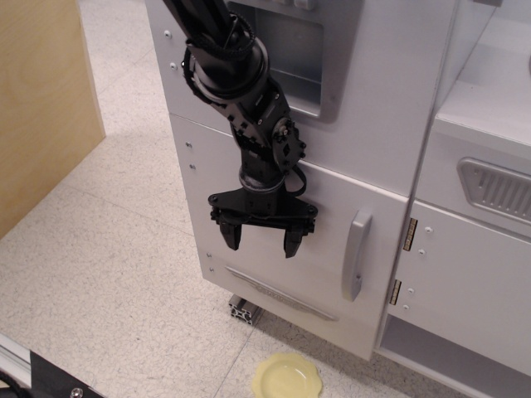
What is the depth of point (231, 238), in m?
0.504
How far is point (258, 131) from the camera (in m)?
0.353
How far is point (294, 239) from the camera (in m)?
0.486
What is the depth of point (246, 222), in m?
0.494
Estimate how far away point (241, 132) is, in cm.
38.0
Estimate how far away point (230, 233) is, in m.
0.496
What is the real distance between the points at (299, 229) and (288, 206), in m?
0.025
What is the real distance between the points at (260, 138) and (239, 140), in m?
0.056
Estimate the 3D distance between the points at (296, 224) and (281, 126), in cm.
12.9
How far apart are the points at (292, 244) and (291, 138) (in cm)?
13.4
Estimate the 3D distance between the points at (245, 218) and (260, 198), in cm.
4.6
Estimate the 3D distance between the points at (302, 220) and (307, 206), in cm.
1.5
